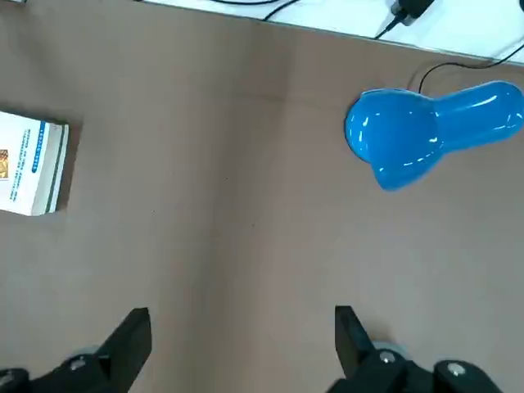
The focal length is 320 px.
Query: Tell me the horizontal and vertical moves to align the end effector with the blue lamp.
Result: 13.6 cm right, 10.0 cm up
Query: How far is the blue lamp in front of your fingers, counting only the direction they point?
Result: 15.0 cm
